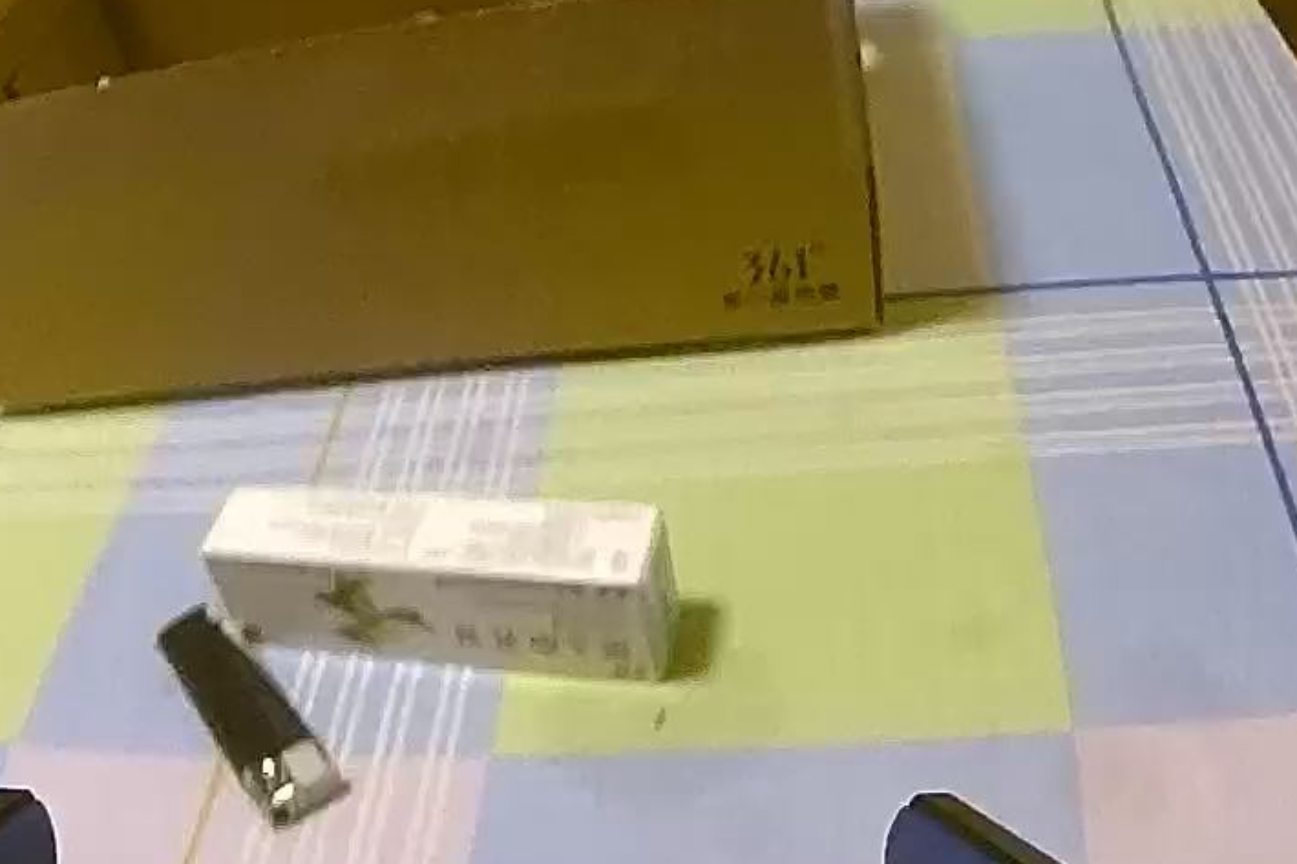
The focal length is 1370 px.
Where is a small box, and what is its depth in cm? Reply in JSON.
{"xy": [479, 581], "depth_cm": 34.0}
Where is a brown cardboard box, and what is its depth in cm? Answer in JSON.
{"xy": [490, 77], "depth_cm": 37.1}
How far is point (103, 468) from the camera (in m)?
0.472
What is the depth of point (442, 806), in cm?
33.7
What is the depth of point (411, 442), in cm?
44.2
